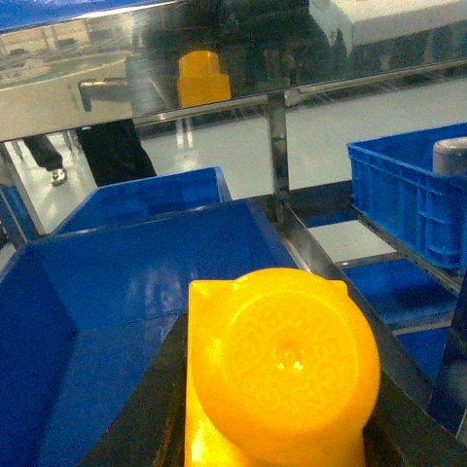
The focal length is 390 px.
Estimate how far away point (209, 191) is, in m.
0.976
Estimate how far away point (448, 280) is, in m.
0.664
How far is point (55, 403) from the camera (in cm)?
51.6
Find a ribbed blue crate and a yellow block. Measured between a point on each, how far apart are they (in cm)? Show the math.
Ribbed blue crate: pixel (134, 199), depth ~ 98.0 cm
Yellow block: pixel (283, 362), depth ~ 6.1 cm
Offset in the image plane ~ 24.2 cm
Depth offset = 98.0 - 6.1 = 91.9 cm
Total distance = sqrt(offset in the image plane**2 + depth offset**2) = sqrt(24.2**2 + 91.9**2) = 95.0 cm
